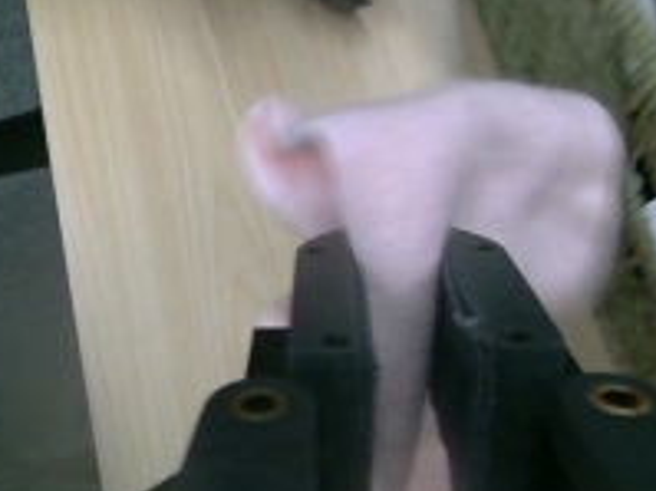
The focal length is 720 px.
Question: For this photo, is pixel (258, 24) or pixel (634, 462) closer to the camera?
Answer: pixel (634, 462)

Question: Can you tell if pixel (153, 116) is more than 30 inches away from the camera?
Answer: no

Question: I need to know which is nearer the camera, pixel (57, 275) or pixel (252, 232).
Answer: pixel (252, 232)

Question: Please estimate how far pixel (252, 232) lies from pixel (153, 116). A rough figure will do.
Answer: ~3 inches

